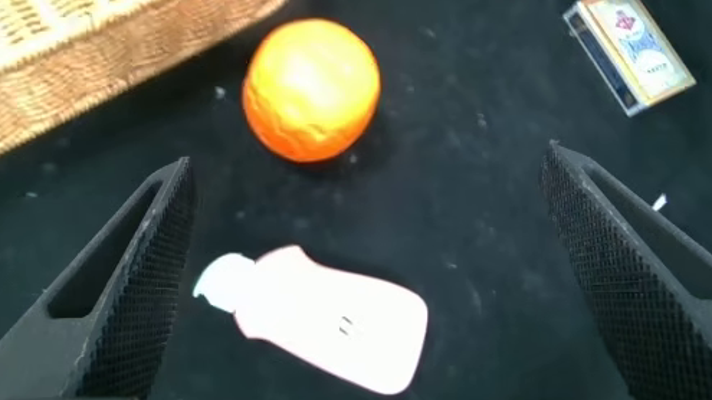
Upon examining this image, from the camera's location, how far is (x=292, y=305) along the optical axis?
8.97 inches

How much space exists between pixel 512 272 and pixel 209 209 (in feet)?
0.626

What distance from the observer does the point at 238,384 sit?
23.7cm

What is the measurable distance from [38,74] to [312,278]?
16.2 centimetres

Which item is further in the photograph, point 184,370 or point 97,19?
point 184,370

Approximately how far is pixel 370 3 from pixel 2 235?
269 millimetres

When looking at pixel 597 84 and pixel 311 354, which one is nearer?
pixel 311 354

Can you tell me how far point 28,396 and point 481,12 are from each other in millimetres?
371

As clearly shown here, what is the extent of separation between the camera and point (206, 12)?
255 mm

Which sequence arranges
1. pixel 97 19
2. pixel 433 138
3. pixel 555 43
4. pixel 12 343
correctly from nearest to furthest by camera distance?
pixel 12 343
pixel 97 19
pixel 433 138
pixel 555 43

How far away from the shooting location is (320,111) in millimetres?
225

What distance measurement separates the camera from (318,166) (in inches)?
11.14

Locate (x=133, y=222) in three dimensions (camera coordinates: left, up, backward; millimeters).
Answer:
(47, -5, -94)

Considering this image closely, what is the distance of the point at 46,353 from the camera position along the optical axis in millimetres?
67

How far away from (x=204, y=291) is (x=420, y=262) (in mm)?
128

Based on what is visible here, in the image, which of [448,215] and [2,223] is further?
[448,215]

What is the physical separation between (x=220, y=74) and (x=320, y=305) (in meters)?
0.154

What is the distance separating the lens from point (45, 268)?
224 mm

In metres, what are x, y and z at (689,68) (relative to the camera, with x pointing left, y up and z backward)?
(-0.285, 0.113, -0.406)

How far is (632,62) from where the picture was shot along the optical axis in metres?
0.365

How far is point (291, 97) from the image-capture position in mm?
223

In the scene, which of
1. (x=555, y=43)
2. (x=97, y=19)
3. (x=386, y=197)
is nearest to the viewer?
(x=97, y=19)

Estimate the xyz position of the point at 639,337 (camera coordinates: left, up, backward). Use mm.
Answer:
(-51, -25, -88)
